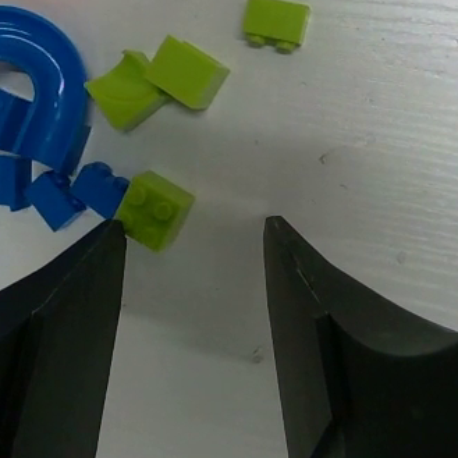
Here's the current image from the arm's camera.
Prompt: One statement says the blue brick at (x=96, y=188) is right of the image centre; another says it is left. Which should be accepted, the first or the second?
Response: the second

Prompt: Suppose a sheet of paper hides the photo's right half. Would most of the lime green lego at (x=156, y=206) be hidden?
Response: no

